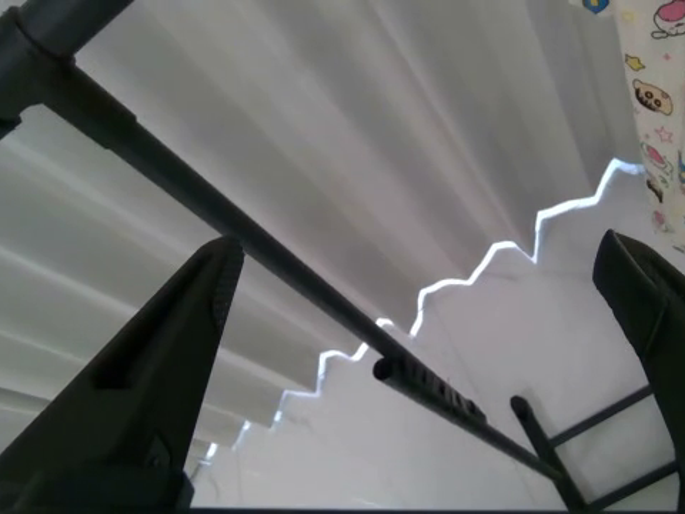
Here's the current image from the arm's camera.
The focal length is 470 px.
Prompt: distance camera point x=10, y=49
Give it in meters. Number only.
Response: 0.202

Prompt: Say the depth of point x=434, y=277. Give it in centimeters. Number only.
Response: 130.2

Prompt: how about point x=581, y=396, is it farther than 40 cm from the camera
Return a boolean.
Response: True

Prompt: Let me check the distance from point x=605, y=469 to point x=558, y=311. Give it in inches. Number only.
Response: 14.5

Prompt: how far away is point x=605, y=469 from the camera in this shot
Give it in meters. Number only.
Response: 0.889

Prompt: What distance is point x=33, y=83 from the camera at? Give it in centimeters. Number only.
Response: 21.2

